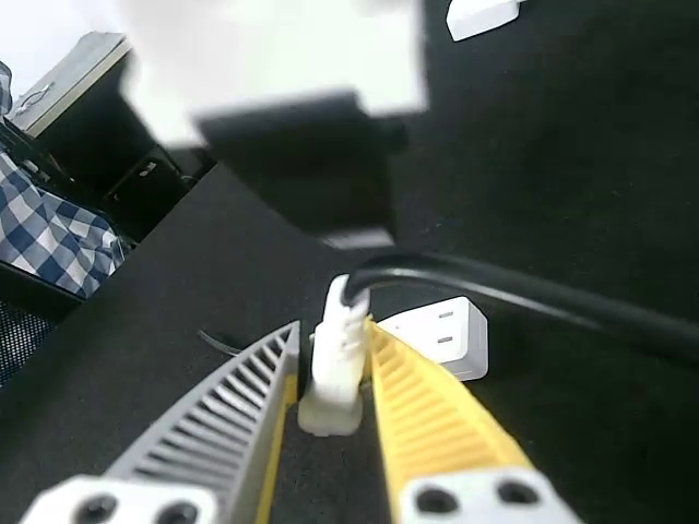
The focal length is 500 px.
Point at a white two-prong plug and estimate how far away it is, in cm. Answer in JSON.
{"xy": [338, 377], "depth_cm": 10.5}
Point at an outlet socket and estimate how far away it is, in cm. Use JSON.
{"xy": [443, 336], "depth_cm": 20.0}
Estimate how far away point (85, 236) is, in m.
0.80
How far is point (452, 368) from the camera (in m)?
0.20
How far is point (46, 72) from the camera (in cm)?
140.9
